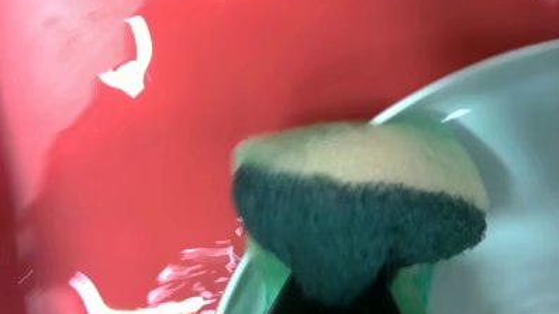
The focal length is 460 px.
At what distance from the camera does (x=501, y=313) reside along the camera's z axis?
0.117m

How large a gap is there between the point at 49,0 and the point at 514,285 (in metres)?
0.130

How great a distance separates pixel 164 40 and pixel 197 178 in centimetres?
3.3

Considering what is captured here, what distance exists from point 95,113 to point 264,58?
0.133 ft

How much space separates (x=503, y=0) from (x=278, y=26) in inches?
2.09

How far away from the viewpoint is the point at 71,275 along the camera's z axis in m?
0.122

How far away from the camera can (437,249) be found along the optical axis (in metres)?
0.086

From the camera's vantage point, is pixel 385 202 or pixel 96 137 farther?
pixel 96 137

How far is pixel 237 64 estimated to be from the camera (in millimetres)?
106

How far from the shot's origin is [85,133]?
0.112m

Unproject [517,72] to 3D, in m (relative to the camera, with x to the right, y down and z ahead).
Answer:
(0.055, -0.019, 0.098)

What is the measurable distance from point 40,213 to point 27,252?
10 mm

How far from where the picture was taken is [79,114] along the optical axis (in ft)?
0.362

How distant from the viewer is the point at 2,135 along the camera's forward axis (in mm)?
111

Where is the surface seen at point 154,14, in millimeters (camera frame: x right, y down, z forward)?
(-27, -32, 103)

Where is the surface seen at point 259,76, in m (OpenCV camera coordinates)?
(-0.004, -0.019, 0.106)

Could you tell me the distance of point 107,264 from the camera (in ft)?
0.397

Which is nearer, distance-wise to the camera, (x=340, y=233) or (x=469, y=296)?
(x=340, y=233)

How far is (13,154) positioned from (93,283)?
3.7 centimetres

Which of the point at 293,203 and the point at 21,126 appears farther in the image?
the point at 21,126

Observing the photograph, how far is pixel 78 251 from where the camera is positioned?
0.120 m
